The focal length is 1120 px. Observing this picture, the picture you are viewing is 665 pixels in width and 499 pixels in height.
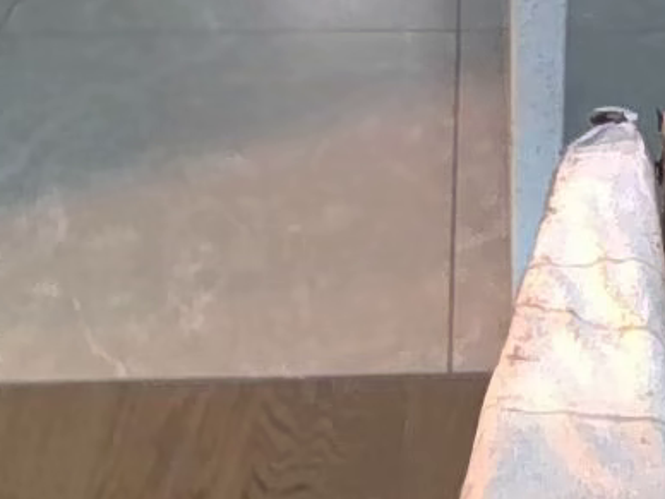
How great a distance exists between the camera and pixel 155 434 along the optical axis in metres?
1.018

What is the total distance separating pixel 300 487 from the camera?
95.9cm

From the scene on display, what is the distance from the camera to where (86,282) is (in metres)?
1.173

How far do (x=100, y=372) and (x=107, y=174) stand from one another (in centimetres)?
29.7

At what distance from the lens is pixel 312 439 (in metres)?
0.993

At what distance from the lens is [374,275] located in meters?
1.134

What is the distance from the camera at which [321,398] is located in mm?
1024

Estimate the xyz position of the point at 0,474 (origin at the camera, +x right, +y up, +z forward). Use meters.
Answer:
(-0.267, -0.187, 1.010)

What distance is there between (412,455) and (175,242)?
0.375 m

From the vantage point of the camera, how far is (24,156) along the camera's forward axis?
1.336 m

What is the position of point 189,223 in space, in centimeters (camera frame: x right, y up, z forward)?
(-14.1, 2.7, 122.1)

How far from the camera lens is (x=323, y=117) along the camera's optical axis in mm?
1348

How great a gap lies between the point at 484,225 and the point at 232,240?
0.260 metres

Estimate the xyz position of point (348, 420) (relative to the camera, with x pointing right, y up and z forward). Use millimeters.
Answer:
(19, -150, 1004)

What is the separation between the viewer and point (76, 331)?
3.679ft
